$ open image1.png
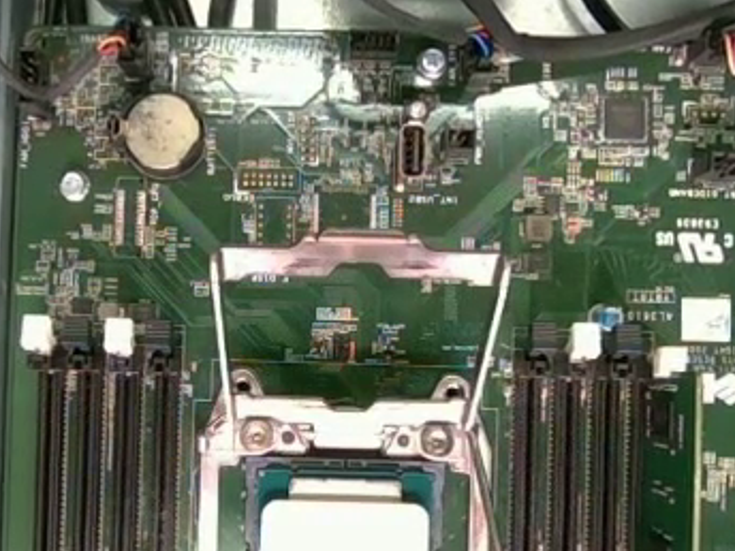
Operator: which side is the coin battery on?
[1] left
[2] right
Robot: [1]
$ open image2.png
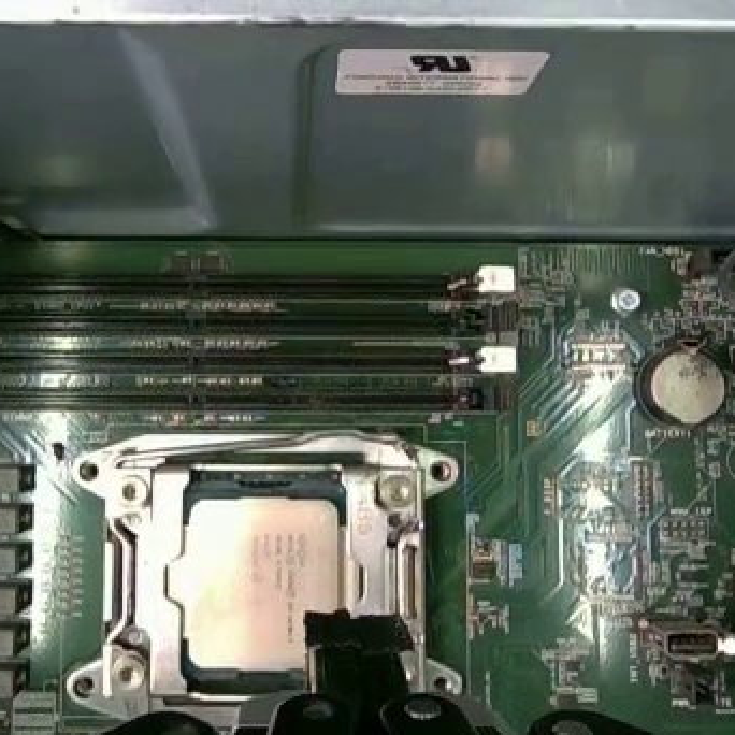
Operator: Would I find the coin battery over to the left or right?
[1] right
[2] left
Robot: [1]
